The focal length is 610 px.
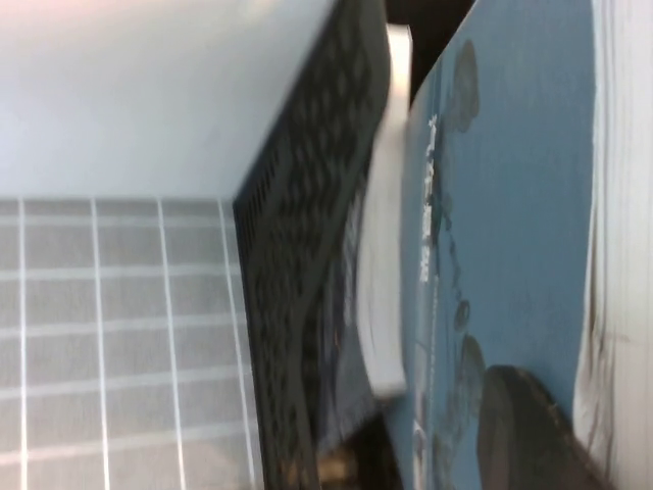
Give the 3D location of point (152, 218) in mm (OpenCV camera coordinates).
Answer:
(-140, -28, 510)

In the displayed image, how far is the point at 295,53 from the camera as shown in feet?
1.219

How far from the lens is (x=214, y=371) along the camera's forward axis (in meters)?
0.477

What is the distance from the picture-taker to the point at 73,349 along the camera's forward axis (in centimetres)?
44.2

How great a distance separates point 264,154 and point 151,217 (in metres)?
0.121

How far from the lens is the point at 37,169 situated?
438 millimetres

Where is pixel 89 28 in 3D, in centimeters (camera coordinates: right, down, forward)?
(-12.1, -11.7, 32.2)

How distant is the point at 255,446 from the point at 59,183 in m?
0.245

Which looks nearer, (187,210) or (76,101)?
(76,101)

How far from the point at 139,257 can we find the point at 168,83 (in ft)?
0.545

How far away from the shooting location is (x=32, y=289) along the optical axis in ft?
1.468

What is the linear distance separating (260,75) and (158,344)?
21.6 centimetres

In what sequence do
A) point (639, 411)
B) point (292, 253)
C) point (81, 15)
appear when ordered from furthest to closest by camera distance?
point (292, 253), point (81, 15), point (639, 411)

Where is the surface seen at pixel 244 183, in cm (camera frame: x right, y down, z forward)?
(-6.4, -5.8, 50.8)

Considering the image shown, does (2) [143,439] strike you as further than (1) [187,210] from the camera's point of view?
No

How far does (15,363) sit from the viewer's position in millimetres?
422

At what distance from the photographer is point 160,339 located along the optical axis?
47.0 cm

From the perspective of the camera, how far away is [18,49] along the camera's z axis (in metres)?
0.325

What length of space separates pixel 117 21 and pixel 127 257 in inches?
8.35

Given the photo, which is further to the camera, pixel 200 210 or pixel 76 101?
pixel 200 210

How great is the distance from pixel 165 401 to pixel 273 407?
82 millimetres

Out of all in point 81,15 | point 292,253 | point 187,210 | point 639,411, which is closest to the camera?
point 639,411

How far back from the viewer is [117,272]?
0.479 m
